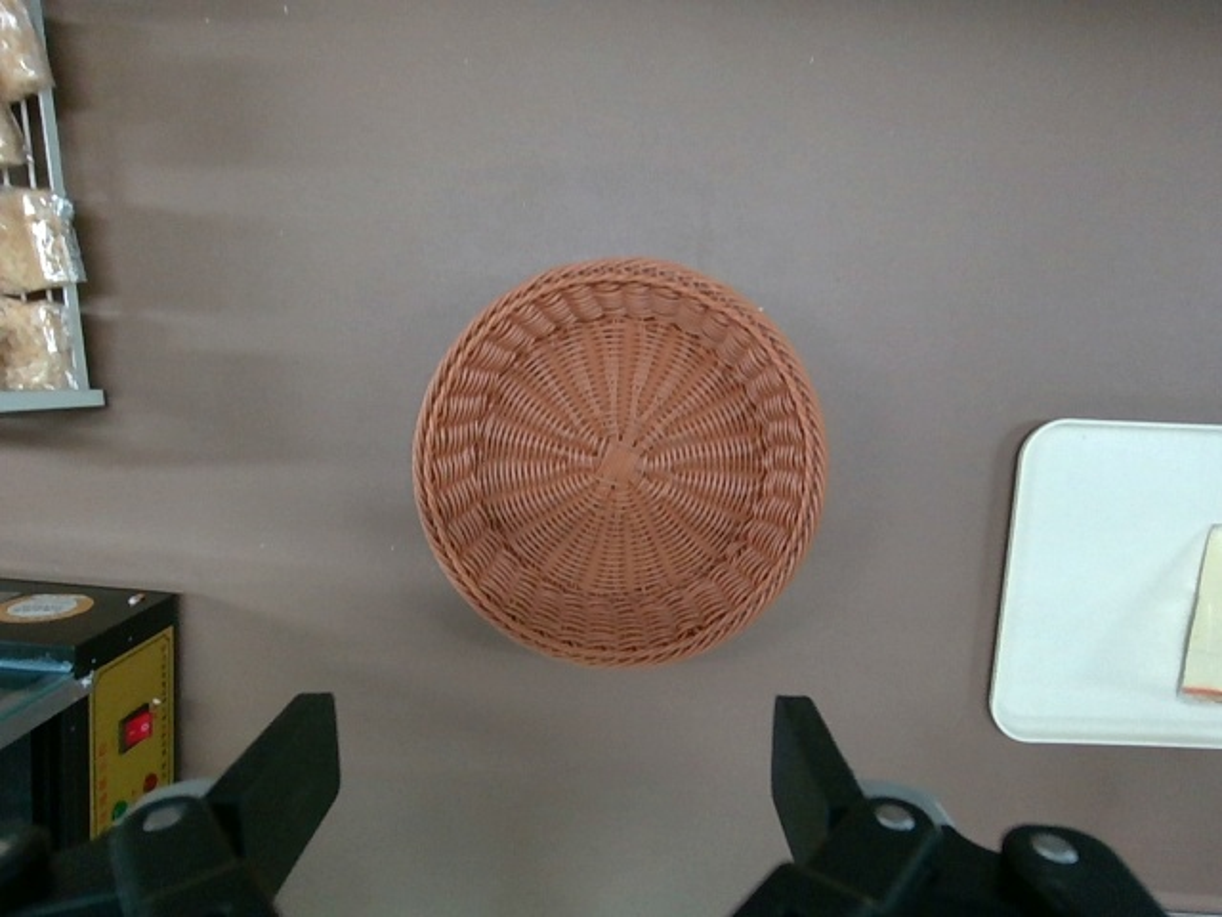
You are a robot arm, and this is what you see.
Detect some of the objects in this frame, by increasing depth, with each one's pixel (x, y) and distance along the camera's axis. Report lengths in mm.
- black and yellow machine: [88, 686]; 489 mm
- plastic wrapped bread: [35, 346]; 523 mm
- gray metal rack: [37, 119]; 532 mm
- brown wicker basket: [617, 461]; 567 mm
- white tray: [1112, 522]; 585 mm

